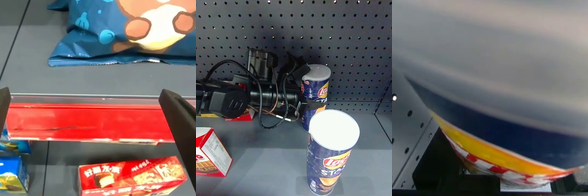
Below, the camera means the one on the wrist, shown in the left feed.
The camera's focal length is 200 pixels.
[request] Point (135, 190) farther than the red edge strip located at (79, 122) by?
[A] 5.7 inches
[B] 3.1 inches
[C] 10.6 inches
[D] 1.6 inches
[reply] C
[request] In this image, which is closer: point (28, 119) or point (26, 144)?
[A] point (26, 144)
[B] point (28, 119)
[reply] B
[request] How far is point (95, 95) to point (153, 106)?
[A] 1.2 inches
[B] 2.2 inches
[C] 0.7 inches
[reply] B
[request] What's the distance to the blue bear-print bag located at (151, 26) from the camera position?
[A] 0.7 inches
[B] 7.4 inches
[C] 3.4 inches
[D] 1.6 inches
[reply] B
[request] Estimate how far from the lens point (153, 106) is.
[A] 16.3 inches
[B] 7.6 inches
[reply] B
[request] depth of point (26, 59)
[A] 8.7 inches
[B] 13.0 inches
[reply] A
